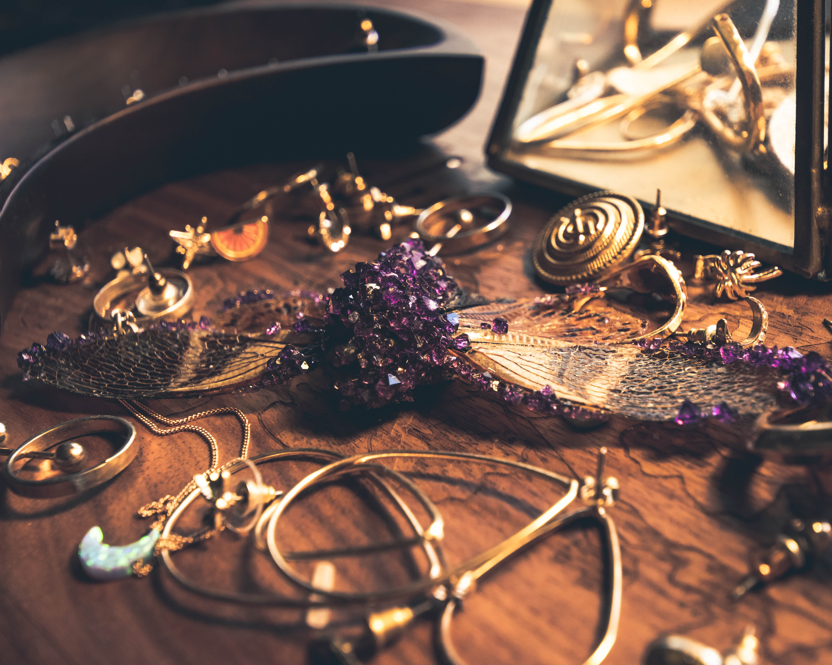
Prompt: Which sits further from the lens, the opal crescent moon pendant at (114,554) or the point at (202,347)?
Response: The point at (202,347).

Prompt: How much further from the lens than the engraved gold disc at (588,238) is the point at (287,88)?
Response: 1.6 inches.

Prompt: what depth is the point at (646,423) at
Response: 6.1 inches.

